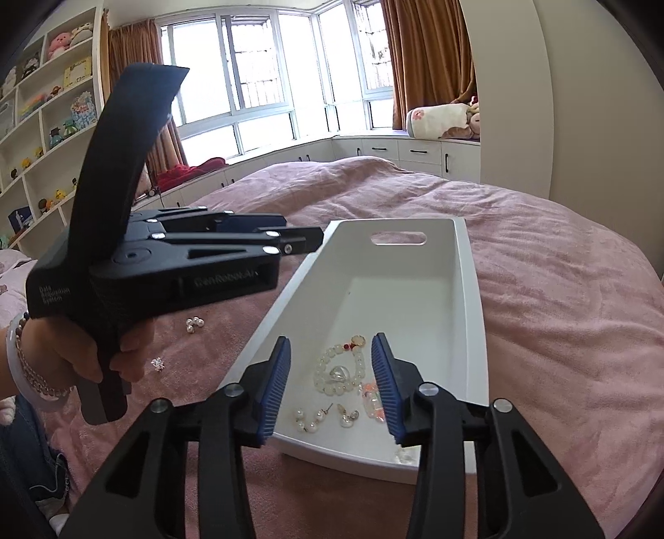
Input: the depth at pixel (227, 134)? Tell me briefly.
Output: The depth of pixel (227, 134) is 6.6 feet.
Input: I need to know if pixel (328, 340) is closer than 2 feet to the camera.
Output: Yep
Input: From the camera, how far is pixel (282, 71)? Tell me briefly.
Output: From where the picture was taken, pixel (282, 71) is about 6.7 feet away.
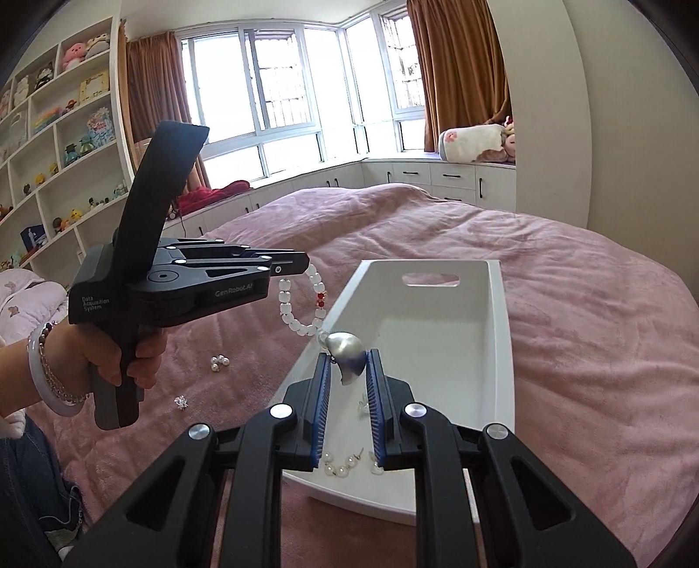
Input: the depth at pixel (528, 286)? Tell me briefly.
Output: The depth of pixel (528, 286) is 1.2 feet.
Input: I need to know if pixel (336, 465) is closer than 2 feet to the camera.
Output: Yep
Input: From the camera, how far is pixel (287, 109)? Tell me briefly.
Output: From where the picture was taken, pixel (287, 109) is about 7.1 feet away.
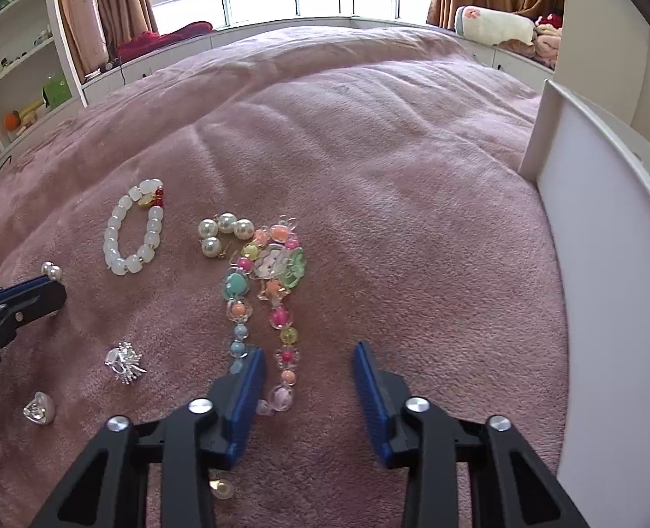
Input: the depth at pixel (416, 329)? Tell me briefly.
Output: The depth of pixel (416, 329) is 0.4 feet.
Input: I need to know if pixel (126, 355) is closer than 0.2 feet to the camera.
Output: Nope
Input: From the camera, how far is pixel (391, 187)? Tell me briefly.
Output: From where the picture was taken, pixel (391, 187) is about 0.6 feet away.
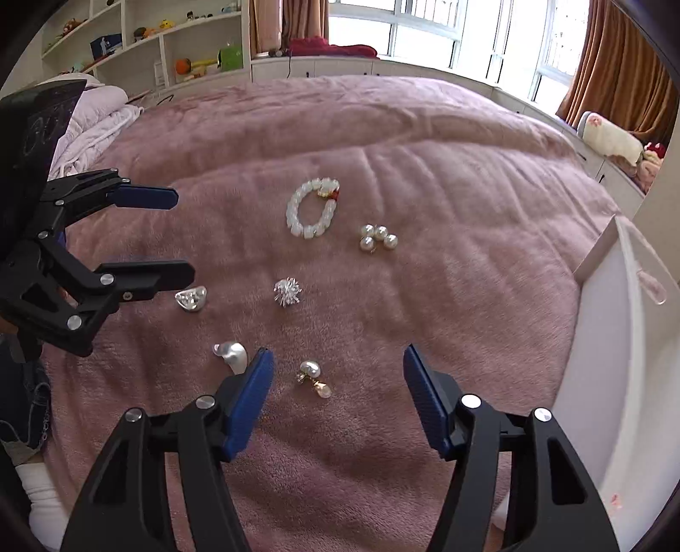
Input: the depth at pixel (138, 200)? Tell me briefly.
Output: The depth of pixel (138, 200) is 0.5 feet.
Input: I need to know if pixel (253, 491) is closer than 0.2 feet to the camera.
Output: Nope
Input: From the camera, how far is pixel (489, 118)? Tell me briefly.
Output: From where the picture was taken, pixel (489, 118) is about 1.3 feet away.
